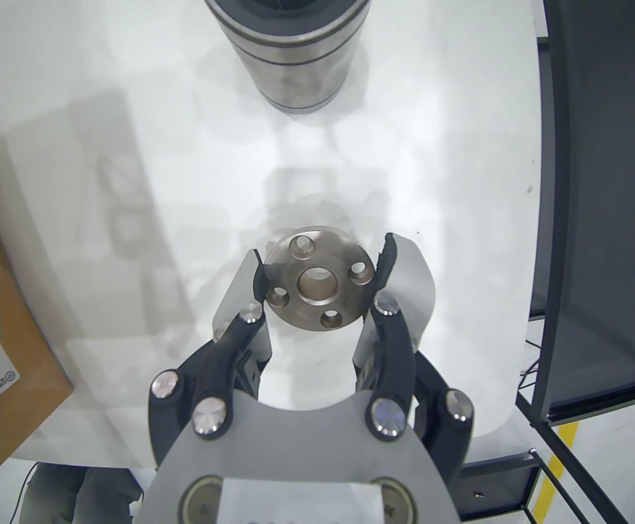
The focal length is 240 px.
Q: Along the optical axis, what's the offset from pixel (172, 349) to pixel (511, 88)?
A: -2.3 inches
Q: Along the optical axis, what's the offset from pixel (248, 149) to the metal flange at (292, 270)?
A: -1.0 inches
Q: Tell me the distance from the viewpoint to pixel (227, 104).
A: 4.9 inches
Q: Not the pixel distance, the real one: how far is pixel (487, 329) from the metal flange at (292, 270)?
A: 6.1 inches
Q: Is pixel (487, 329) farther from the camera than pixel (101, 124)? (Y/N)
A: Y
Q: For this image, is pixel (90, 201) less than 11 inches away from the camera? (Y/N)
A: Y
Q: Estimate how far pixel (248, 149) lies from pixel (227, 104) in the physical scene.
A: 1.0 inches
